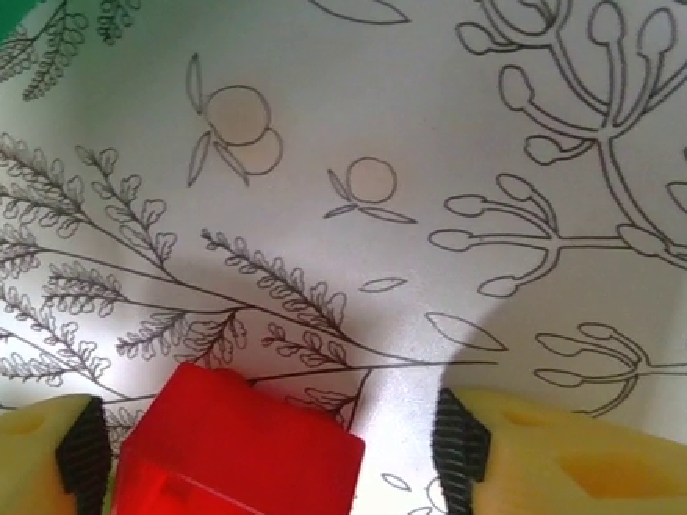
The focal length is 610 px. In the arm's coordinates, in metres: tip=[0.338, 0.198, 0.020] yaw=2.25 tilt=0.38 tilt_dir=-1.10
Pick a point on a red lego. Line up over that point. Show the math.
Red lego: pixel (233, 475)
Where the gripper would land: (272, 418)
Offset right in the image ≈ -0.001 m
Offset up in the image ≈ 0.000 m
Image right, in the arm's axes = (cos(yaw), sin(yaw)) = (cos(2.25), sin(2.25)) = (-0.628, 0.778)
Image up, in the arm's axes = (-sin(yaw), cos(yaw)) = (-0.778, -0.628)
Move = offset right × image right + offset up × image up = -0.001 × (-0.628, 0.778) + 0.000 × (-0.778, -0.628) = (0.001, -0.001) m
Goal = tip + move = (0.338, 0.198) + (0.001, -0.001) = (0.339, 0.197) m
Length of the move = √(0.001² + (-0.001)²) = 0.001 m
Lined up before the move (within 0.02 m)? 0.001 < 0.02, so yes
